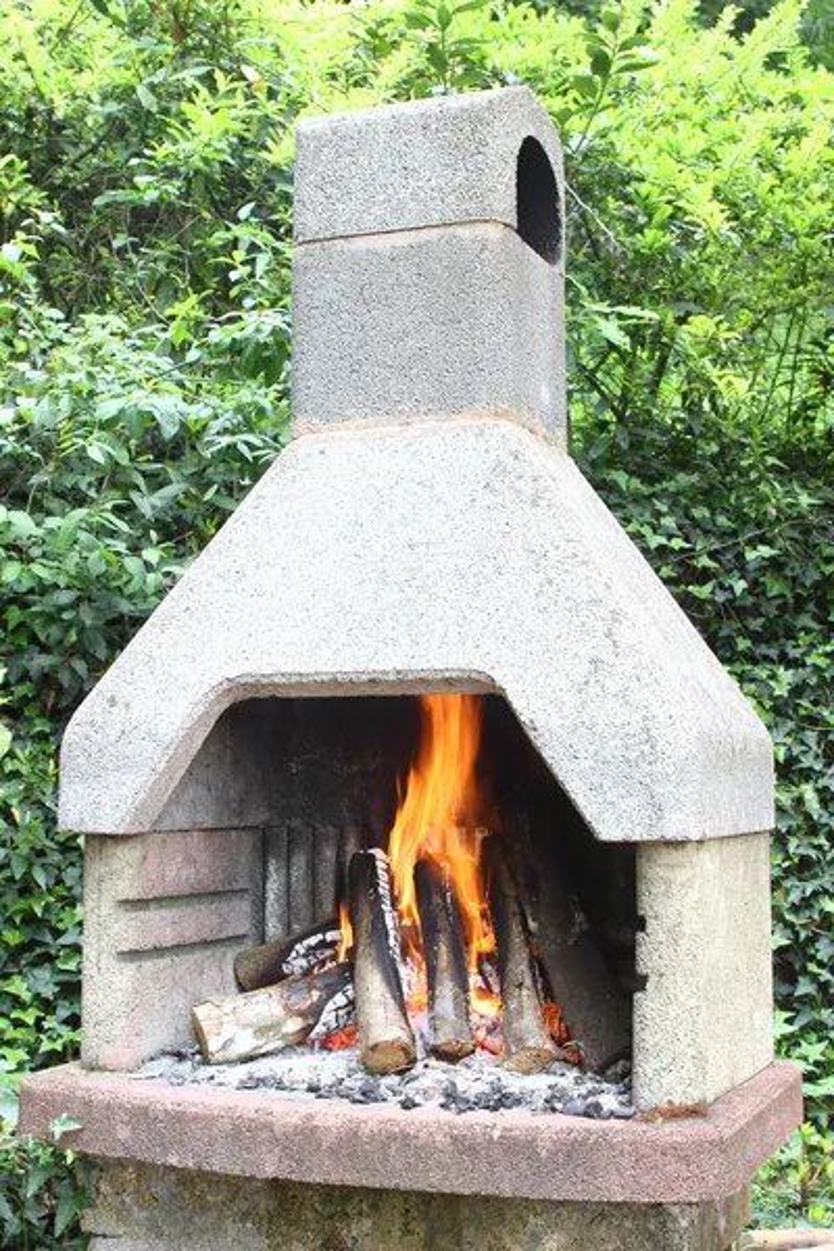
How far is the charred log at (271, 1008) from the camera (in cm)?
340.4
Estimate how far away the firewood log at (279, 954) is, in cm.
362.9
